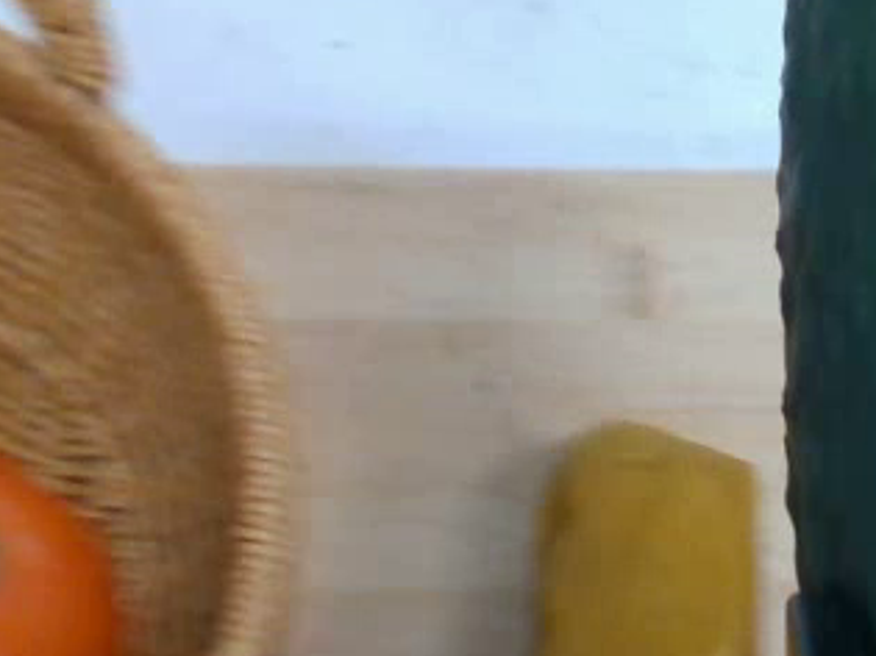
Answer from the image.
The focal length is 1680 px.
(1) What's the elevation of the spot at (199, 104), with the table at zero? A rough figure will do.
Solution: 0 centimeters.
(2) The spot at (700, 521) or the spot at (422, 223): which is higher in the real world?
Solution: The spot at (700, 521).
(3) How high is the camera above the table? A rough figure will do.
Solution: 41 centimeters.
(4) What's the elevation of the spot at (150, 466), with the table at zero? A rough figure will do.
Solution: 3 centimeters.
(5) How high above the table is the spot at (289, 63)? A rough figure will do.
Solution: 0 centimeters.
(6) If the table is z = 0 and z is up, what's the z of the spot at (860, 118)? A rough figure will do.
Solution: 26 centimeters.
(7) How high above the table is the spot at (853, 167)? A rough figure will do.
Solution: 26 centimeters.
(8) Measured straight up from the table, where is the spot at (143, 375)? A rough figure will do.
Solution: 3 centimeters.
